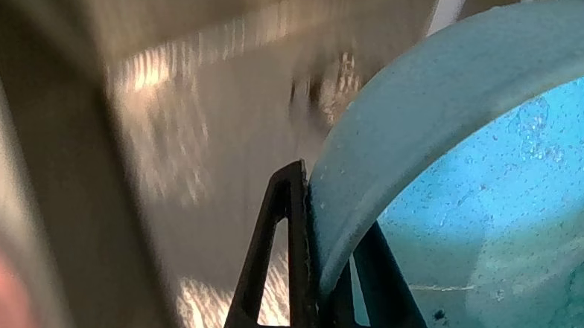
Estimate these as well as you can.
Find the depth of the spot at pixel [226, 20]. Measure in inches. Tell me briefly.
From where the picture was taken, the spot at pixel [226, 20] is about 19.8 inches away.
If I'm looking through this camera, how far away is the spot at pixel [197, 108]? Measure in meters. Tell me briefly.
Looking through the camera, the spot at pixel [197, 108] is about 0.485 meters away.
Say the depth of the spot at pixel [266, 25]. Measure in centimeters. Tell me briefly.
The z-distance from the camera to the spot at pixel [266, 25] is 50.5 centimeters.
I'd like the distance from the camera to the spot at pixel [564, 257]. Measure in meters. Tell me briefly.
The range from the camera to the spot at pixel [564, 257] is 0.180 meters.
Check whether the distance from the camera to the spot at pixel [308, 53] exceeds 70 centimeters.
No
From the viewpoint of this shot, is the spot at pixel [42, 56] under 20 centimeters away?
No
